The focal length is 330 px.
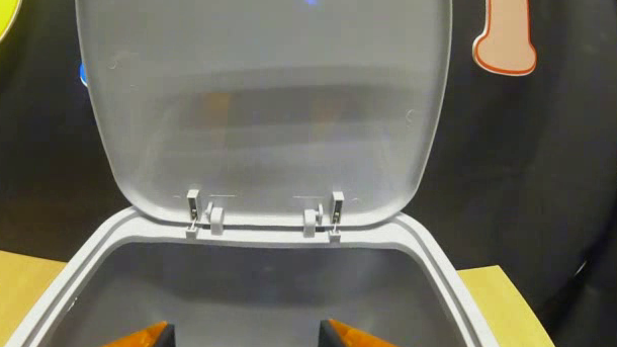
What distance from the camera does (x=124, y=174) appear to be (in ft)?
0.566

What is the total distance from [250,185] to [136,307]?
137 millimetres

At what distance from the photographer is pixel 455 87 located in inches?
14.70

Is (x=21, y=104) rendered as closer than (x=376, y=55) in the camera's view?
No

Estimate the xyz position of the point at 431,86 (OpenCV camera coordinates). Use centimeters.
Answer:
(6.5, -5.1, 15.3)

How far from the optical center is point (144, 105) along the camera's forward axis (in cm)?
15.1

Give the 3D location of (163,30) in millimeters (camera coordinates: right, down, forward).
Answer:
(-65, -80, 130)

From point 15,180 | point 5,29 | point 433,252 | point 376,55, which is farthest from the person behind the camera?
point 15,180

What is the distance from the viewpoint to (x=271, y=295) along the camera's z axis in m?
0.223

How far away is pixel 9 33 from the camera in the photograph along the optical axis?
0.814 ft

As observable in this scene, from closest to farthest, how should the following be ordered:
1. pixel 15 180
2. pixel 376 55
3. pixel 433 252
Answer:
pixel 376 55 < pixel 433 252 < pixel 15 180

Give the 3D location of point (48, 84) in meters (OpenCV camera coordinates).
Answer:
(-0.317, -0.137, 0.294)

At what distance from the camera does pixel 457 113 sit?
0.392 meters

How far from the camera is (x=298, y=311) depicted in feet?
0.774

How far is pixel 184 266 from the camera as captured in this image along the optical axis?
7.80 inches

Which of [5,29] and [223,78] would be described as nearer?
[223,78]

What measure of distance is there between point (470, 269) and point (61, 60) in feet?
2.510

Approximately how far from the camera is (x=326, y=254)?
7.74 inches

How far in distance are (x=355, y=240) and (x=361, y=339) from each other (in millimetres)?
78

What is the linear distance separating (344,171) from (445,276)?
0.084 meters

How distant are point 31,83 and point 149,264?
336 millimetres

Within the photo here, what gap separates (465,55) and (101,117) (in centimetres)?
40.1

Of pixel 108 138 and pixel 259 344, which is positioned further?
pixel 259 344
